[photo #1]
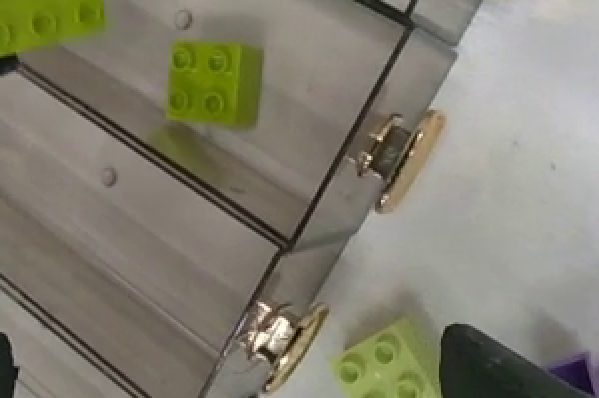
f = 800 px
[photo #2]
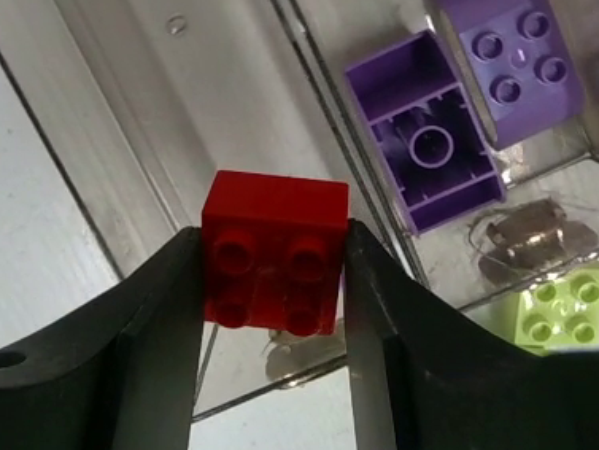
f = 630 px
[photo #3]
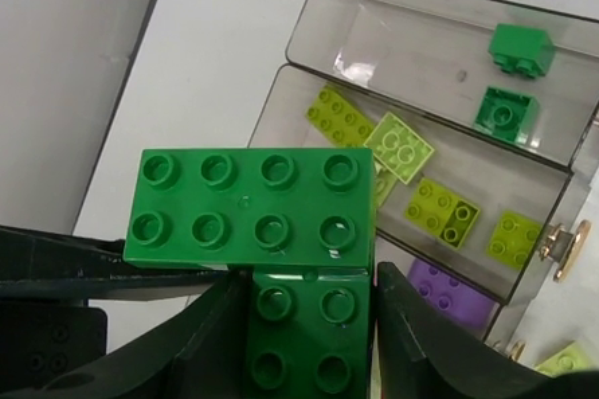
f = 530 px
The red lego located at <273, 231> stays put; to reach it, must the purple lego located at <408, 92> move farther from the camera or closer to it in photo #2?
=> Closer
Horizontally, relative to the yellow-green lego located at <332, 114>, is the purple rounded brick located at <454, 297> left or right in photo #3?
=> Right
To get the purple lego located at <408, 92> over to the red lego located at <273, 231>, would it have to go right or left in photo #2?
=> Left
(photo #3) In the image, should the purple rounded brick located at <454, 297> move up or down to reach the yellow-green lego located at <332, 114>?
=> Up
